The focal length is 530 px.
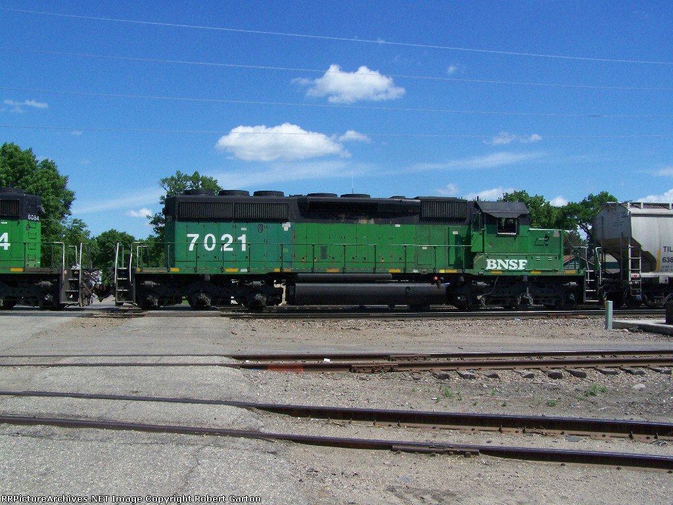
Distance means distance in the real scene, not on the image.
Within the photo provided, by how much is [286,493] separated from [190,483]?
729 mm

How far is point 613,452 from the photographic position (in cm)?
496

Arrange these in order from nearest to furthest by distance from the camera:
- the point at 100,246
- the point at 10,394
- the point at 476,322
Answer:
the point at 10,394, the point at 476,322, the point at 100,246

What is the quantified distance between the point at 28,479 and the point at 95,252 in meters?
19.1

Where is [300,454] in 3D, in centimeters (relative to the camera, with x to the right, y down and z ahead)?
(-33, 184, 488)

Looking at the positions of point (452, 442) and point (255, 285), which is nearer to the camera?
point (452, 442)

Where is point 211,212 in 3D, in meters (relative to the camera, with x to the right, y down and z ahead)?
(-3.91, -1.25, 16.75)

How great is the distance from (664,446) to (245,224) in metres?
13.4

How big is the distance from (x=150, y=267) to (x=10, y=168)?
33212 millimetres

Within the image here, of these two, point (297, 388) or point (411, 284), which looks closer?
point (297, 388)

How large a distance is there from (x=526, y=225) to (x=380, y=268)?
17.0ft

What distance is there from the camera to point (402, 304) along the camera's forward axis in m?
16.9

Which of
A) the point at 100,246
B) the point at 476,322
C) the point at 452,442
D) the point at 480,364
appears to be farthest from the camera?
the point at 100,246

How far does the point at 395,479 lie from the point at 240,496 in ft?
4.27

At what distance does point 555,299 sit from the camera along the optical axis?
58.9 ft

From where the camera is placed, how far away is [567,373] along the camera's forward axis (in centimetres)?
848

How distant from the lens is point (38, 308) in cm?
1789

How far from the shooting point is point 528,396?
727cm

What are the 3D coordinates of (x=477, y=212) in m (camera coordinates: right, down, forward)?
(4.71, -1.35, 17.83)

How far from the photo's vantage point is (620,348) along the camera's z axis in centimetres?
1071

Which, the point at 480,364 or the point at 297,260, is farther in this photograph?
the point at 297,260

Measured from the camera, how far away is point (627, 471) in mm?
4723

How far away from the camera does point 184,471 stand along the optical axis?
13.9 feet
